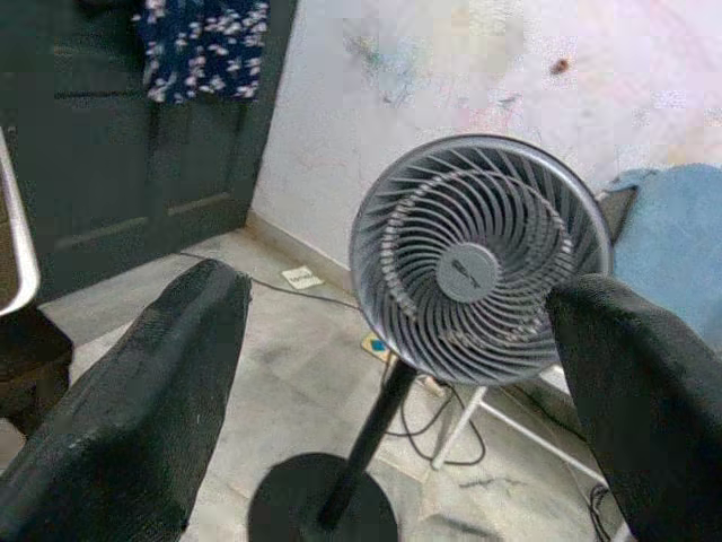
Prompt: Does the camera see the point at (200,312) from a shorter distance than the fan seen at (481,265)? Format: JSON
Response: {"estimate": true}

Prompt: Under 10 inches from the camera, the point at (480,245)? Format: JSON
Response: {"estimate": false}

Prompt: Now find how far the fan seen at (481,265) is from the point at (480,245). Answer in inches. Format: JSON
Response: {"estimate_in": 0.8}

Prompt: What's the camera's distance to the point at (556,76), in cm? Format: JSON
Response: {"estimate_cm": 107.1}

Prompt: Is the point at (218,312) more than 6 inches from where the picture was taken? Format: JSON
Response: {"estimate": false}

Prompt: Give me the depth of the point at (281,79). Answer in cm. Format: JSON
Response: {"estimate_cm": 136.6}

